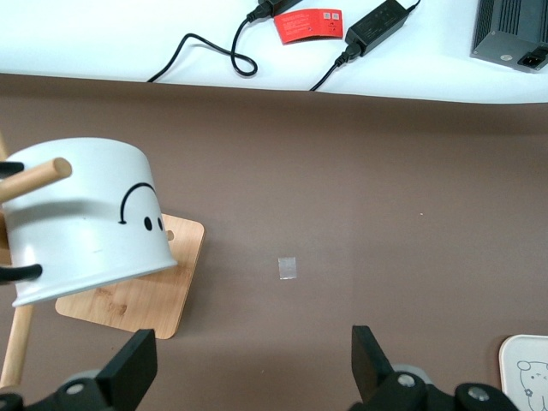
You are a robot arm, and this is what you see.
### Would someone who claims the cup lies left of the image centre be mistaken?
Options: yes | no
no

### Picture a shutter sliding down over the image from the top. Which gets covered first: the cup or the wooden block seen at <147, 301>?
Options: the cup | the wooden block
the cup

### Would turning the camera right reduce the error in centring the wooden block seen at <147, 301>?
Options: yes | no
no

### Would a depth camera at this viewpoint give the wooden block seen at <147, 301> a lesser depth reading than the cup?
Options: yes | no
no

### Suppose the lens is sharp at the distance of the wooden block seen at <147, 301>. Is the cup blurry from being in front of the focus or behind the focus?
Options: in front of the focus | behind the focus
in front of the focus

